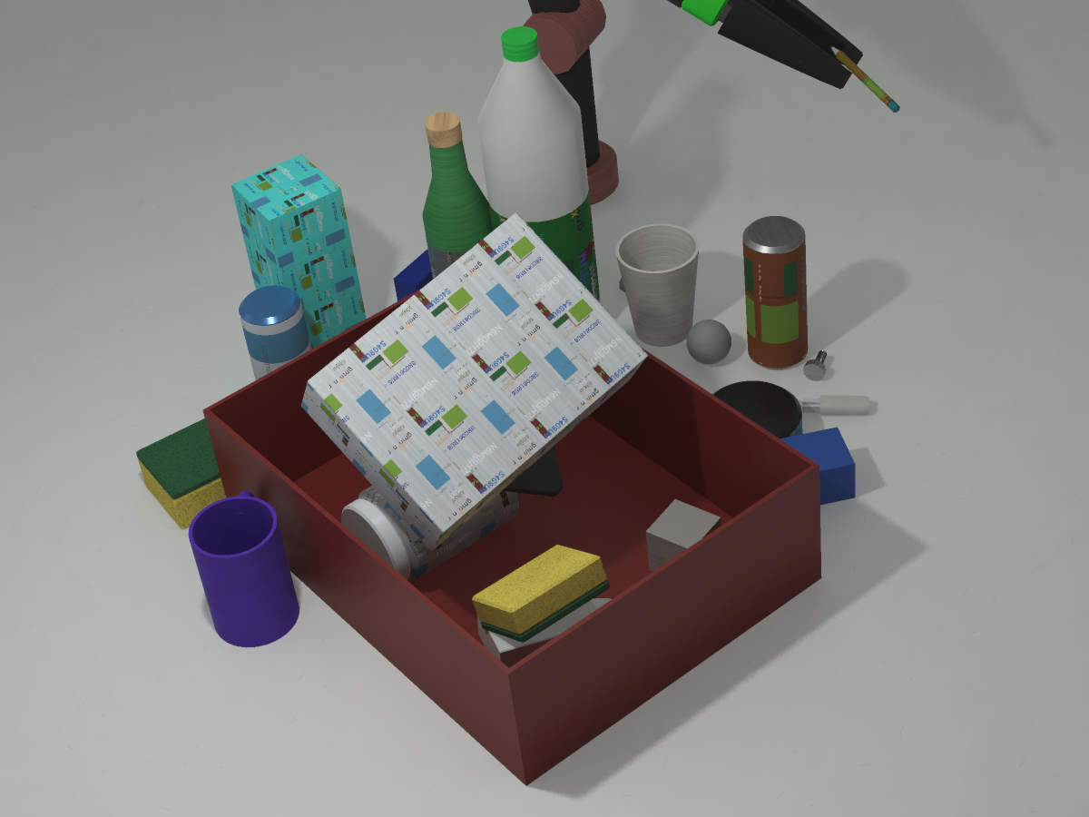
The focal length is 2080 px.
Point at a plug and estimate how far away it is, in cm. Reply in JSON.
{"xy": [837, 405], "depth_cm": 177.8}
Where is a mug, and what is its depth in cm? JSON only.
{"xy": [248, 578], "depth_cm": 159.8}
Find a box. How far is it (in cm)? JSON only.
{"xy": [472, 380], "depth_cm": 156.7}
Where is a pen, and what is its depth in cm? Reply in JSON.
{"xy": [866, 80], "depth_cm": 184.8}
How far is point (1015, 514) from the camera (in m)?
1.673
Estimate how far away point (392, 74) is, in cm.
228.8
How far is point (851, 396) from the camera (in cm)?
178.4
